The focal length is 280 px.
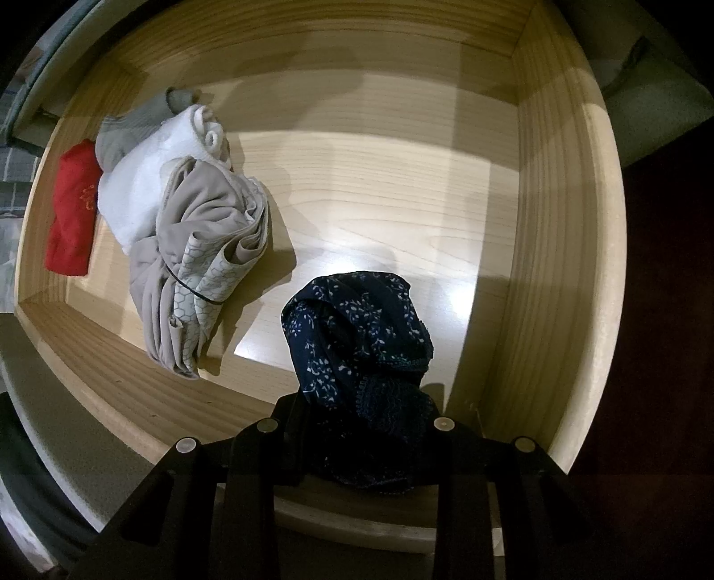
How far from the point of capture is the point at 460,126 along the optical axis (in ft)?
0.417

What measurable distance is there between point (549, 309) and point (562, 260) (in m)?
0.019

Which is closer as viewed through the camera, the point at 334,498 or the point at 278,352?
the point at 334,498

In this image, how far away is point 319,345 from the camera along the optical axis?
0.309 feet

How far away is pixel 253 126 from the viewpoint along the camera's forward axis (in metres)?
0.142

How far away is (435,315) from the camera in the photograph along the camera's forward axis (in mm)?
133

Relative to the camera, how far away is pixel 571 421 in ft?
0.191

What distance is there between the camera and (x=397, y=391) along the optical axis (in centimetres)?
8.6

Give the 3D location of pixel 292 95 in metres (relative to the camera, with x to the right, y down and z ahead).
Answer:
(-0.041, -0.134, 0.138)

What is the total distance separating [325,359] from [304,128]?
0.434 ft

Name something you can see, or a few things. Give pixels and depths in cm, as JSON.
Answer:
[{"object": "wooden drawer", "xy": [558, 224], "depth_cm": 8.4}]

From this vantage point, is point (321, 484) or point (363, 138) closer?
point (321, 484)

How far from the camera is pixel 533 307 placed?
9.9 centimetres

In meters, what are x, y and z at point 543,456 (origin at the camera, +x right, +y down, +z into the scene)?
(0.055, 0.045, 0.057)

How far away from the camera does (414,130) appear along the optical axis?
13.1 centimetres

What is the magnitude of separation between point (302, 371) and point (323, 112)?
0.476 feet

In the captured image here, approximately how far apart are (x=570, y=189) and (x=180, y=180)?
0.541 feet

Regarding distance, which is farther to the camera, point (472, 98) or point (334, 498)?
point (472, 98)
